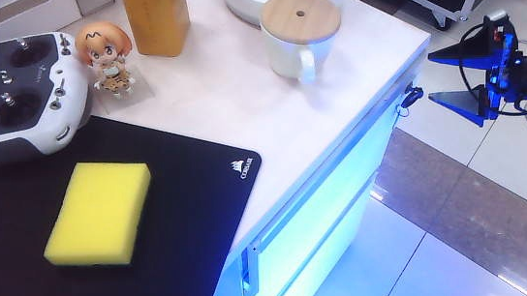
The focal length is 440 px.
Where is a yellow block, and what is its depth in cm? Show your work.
Position in the image: (99, 213)
Edges: (85, 265), (110, 162)
Size in the image = sqrt((110 - 85)^2 + (265 - 162)^2) = 106 px
Real size: about 10.3 cm
Depth = focal length * real size / size in the image = 440 * 10.3 / 106 = 42.8 cm
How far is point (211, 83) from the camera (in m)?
0.584
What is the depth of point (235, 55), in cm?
62.2
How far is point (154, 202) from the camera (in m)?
0.463
